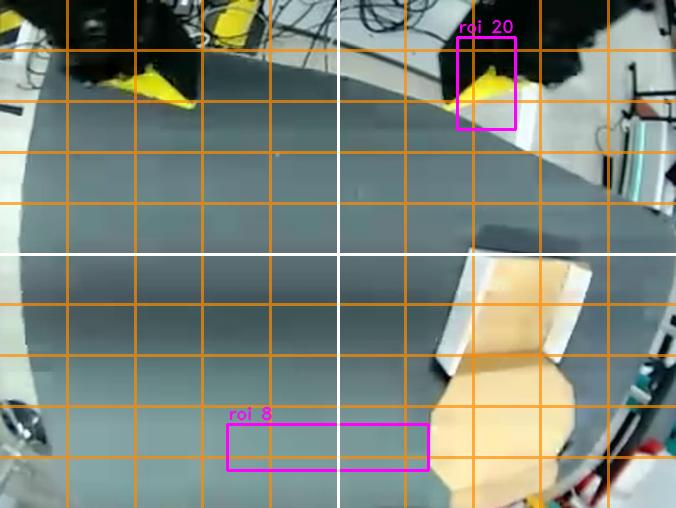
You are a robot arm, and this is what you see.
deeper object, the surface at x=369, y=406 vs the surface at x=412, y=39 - the surface at x=412, y=39
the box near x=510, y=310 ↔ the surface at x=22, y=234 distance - 588 millimetres
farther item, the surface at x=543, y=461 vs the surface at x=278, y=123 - the surface at x=543, y=461
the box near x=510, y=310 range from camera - 418 millimetres
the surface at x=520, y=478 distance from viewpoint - 338 millimetres
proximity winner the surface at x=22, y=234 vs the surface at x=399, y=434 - the surface at x=22, y=234
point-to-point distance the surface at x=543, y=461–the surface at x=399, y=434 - 213 millimetres
